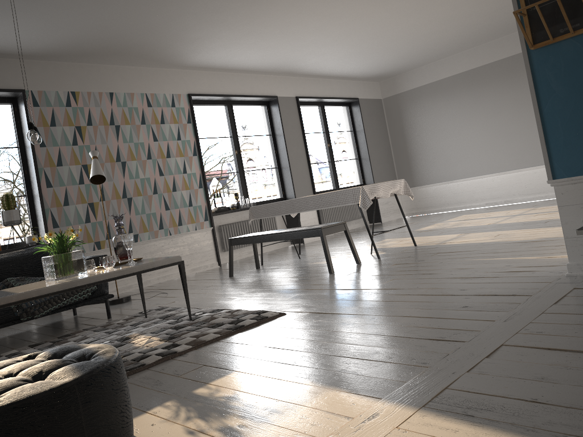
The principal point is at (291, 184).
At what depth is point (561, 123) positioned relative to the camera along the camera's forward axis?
9.95 feet

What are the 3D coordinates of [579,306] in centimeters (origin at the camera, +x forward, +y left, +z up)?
(243, -139, -59)

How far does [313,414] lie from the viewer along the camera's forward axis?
177cm

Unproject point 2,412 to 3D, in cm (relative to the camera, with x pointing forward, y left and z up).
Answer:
(139, 80, -63)

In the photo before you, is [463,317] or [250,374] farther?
[463,317]

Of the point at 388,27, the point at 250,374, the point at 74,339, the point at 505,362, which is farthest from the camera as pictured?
the point at 388,27

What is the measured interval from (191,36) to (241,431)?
17.6 ft

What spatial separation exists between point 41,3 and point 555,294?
190 inches

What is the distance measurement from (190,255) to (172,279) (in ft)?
1.44

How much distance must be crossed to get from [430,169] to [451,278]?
703 centimetres

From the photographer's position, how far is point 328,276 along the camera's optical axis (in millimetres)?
4720

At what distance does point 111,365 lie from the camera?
1.69 meters

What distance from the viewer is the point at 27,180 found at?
19.8ft

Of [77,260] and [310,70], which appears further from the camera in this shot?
[310,70]

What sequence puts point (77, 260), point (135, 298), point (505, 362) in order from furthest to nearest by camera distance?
1. point (135, 298)
2. point (77, 260)
3. point (505, 362)

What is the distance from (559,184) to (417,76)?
25.3 feet

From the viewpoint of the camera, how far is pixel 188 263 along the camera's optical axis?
7120 millimetres

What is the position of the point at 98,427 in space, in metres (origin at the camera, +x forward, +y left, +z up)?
(1.55, 0.59, -0.75)

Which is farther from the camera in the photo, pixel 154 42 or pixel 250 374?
pixel 154 42

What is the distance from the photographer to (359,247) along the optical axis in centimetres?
668

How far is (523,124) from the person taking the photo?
8982 millimetres

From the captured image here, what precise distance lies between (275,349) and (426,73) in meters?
8.66

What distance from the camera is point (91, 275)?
3.37 metres
